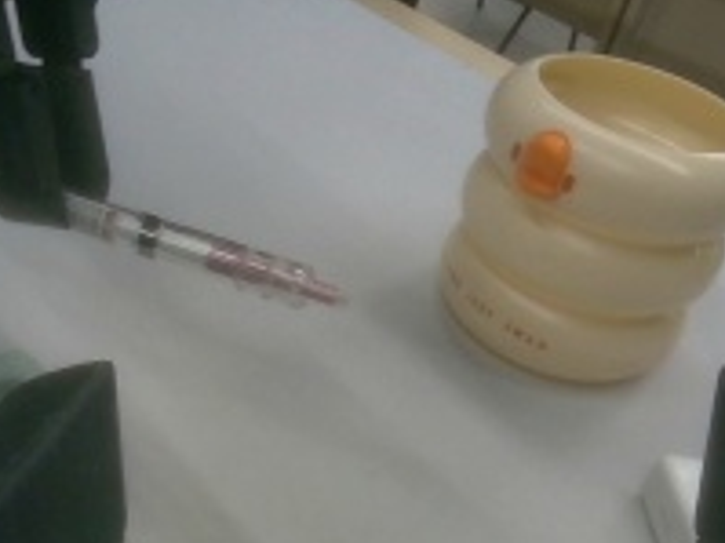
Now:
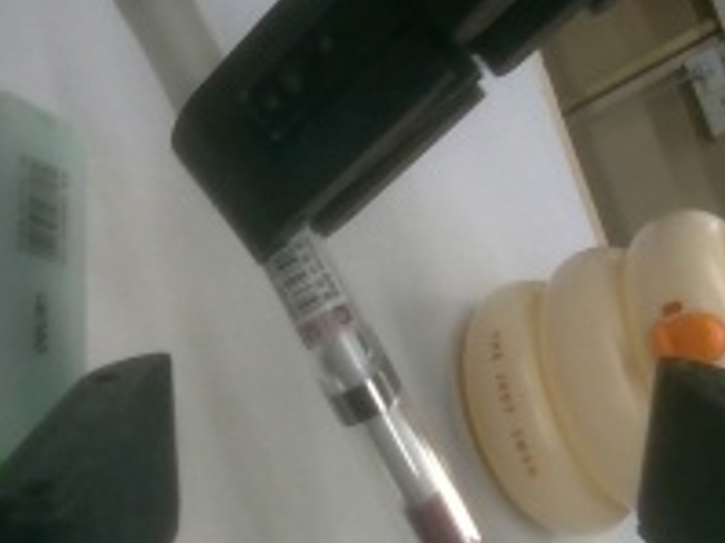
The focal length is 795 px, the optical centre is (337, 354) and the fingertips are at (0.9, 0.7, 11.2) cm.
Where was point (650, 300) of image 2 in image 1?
[507, 160]
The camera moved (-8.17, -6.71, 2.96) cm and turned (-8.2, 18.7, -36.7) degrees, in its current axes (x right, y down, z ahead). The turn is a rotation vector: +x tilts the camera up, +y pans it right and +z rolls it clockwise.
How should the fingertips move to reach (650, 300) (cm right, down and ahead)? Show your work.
In image 1: (507, 160)
Lens distortion: small
With the camera's turn undone = (507, 160) rotated by (8.2, -18.7, 36.7) degrees = (381, 113)
Shift in x = 381 − 650 = -269 px
Pixels from centre = 381 − 337 = 44 px
Depth = (focal length × move right − pixels from centre × move ahead) / shift = (795 × (-8.17) − 44 × 2.96) / (-269) = (-6495.15 − 130.24) / (-269) = -6625.39 / (-269) = 24.6 cm
Right of the camera = (x − centre x) × depth / focal length = (650 − 337) × 24.6 / 795 = 9.7 cm
Down from the camera = (y − centre y) × depth / focal length = (300 − 354) × 24.6 / 795 = -1.7 cm
From the fingertips = (right, down, depth) − fingertips = (9.7, -1.7, 24.6) − (0.9, 0.7, 11.2) = (8.8, -2.4, 13.4) cm
Would closing now pinch that exact spot? no
